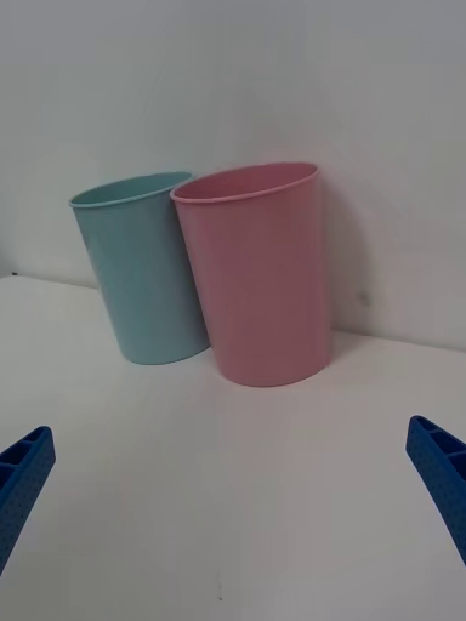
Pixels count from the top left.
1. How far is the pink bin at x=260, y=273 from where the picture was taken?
Approximately 0.480m.
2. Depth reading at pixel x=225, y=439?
Its depth is about 0.474m.
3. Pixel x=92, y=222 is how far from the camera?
Roughly 0.552m from the viewpoint.
